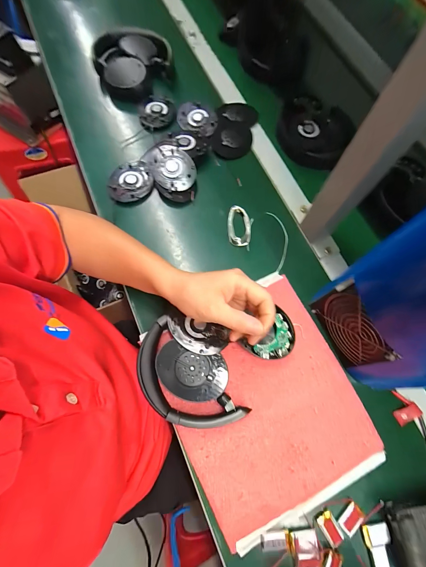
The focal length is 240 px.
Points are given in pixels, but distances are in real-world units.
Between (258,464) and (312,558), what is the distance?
109 mm

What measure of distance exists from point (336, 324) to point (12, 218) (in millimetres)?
395

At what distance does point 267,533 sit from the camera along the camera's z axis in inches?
9.74

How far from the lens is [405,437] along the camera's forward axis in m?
0.302

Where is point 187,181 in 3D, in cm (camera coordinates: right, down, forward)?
(-4.1, -16.2, 41.5)

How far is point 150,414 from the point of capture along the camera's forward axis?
1.273ft

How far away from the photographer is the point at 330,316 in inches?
12.64

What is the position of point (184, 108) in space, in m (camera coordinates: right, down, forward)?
(-0.051, -0.317, 0.481)

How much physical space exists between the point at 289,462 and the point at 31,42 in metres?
1.109

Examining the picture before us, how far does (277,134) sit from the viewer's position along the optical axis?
491mm

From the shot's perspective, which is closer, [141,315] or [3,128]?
[141,315]

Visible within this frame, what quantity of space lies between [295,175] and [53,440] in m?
0.579

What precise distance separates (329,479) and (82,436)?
289mm

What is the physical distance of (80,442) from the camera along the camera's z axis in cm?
22.8

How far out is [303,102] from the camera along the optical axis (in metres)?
0.513

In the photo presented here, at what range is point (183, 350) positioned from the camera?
0.964 feet

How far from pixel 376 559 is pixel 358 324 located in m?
0.269

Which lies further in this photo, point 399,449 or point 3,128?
point 3,128

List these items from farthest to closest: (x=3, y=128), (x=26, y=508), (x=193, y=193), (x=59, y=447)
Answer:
(x=3, y=128) → (x=193, y=193) → (x=59, y=447) → (x=26, y=508)

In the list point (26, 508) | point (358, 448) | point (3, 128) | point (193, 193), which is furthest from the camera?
point (3, 128)

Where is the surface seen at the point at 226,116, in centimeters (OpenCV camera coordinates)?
(2.6, -30.1, 47.7)

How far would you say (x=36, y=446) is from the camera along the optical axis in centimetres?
18.6

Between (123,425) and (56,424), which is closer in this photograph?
(56,424)
